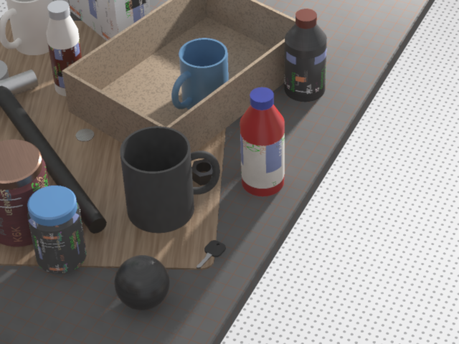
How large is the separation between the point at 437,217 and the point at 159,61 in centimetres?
120.3

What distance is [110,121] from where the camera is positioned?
1.681 metres

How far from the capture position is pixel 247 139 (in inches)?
61.08

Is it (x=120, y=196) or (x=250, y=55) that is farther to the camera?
(x=250, y=55)

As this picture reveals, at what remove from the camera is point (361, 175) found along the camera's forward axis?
294.2 cm

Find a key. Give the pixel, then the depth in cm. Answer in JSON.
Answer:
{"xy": [212, 251], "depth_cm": 153.3}

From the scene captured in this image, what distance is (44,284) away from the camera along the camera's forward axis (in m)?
1.509

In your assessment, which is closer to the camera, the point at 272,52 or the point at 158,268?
the point at 158,268

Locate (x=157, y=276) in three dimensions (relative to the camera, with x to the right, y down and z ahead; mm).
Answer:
(-86, 124, 1437)

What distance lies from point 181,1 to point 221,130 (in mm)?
244

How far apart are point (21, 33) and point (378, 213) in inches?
49.58

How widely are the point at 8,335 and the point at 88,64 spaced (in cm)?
44.9

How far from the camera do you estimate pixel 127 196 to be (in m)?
1.552

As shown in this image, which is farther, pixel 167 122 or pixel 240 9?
pixel 240 9

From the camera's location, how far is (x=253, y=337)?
2586 millimetres

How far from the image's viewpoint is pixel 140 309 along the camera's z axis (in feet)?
4.755

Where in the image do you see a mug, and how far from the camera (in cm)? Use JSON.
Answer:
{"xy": [200, 71], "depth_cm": 167.7}

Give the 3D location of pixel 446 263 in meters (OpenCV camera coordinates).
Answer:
(0.489, 0.206, 2.726)

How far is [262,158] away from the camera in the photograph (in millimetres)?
1564
